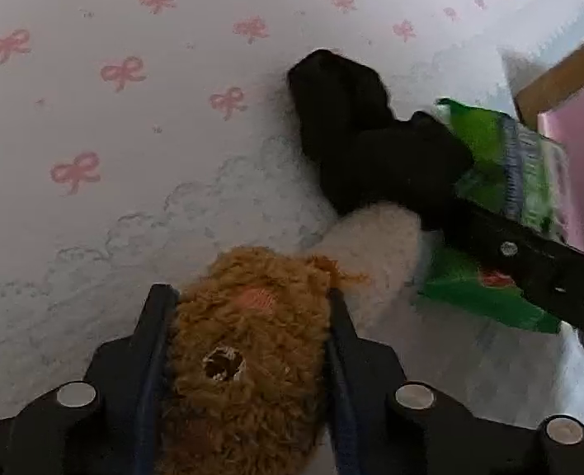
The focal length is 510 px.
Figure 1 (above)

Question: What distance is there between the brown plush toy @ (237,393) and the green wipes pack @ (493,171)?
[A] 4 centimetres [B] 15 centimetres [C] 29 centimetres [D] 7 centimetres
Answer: [B] 15 centimetres

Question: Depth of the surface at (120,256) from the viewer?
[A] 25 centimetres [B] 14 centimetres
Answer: [B] 14 centimetres

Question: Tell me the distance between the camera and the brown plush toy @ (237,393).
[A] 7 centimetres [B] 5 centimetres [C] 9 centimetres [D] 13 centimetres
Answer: [C] 9 centimetres

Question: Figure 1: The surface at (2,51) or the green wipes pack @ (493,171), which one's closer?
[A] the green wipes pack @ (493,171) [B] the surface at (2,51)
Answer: [B] the surface at (2,51)

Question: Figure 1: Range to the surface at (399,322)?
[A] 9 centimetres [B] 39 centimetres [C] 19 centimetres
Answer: [C] 19 centimetres

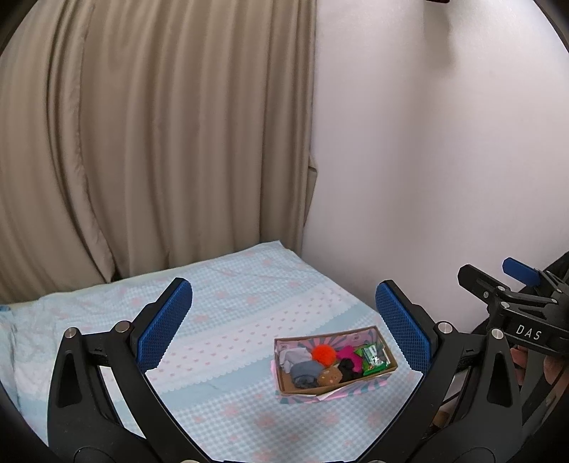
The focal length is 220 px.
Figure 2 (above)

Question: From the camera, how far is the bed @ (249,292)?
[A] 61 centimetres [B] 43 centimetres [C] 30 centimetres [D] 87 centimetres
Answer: [D] 87 centimetres

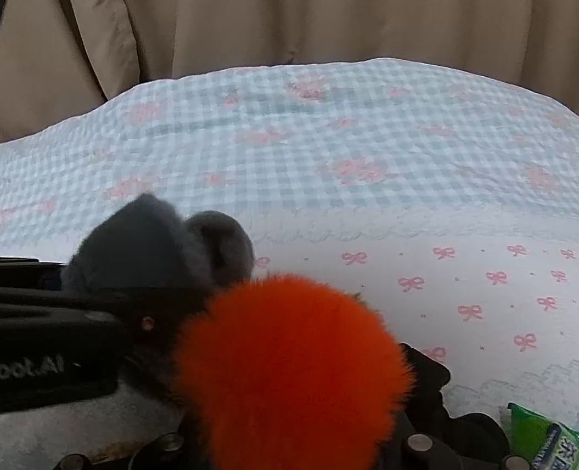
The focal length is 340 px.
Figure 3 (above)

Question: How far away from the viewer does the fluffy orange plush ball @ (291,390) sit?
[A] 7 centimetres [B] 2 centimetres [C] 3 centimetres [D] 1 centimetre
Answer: [A] 7 centimetres

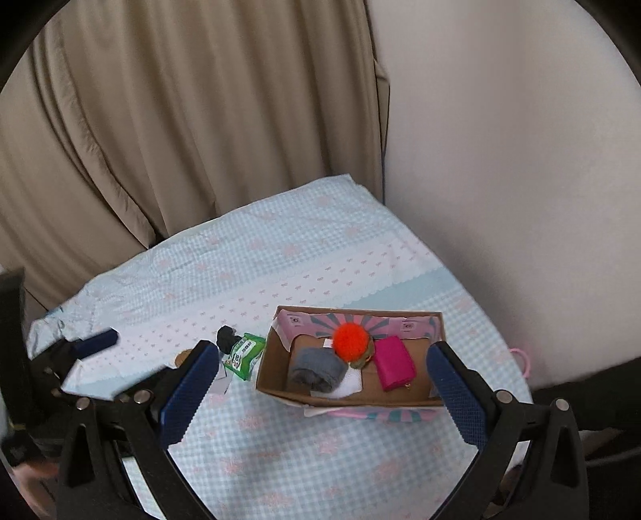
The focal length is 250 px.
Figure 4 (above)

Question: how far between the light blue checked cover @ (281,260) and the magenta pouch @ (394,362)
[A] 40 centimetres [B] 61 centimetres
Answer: [A] 40 centimetres

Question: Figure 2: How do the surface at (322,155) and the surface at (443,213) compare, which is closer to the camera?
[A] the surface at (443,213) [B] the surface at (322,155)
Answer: [A] the surface at (443,213)

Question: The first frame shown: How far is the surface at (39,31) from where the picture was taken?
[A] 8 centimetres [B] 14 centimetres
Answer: [B] 14 centimetres

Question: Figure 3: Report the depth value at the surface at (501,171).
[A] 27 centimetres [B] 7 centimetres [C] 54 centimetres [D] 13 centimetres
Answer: [A] 27 centimetres

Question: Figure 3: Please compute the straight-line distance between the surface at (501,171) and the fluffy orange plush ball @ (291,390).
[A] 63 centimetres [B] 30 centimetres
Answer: [B] 30 centimetres

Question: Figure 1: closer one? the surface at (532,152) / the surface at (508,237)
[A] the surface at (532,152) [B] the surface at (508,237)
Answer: [B] the surface at (508,237)

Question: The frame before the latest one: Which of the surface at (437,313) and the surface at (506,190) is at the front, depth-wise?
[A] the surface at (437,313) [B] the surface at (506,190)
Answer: [A] the surface at (437,313)

